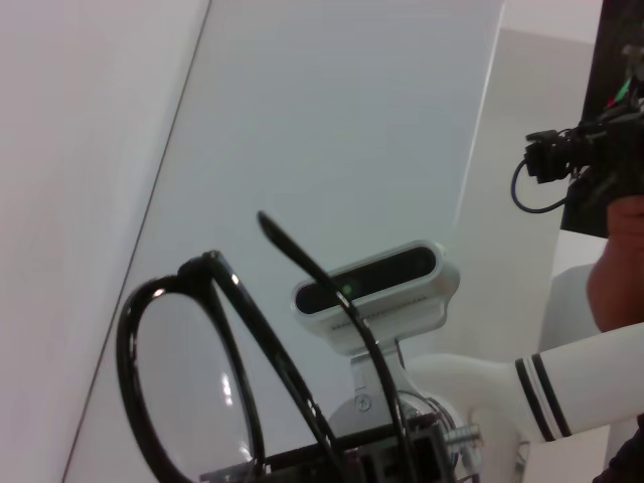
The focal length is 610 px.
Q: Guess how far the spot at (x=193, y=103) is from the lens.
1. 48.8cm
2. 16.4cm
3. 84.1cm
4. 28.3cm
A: 3
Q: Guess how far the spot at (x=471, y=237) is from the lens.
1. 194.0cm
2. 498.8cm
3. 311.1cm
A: 1
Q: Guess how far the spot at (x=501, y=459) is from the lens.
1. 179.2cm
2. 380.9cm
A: 1
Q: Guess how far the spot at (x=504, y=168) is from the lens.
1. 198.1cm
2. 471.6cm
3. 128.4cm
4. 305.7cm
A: 1
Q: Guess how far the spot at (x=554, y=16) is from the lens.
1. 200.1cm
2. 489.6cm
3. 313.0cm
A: 1
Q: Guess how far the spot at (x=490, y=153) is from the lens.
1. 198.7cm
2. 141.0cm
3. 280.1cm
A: 1
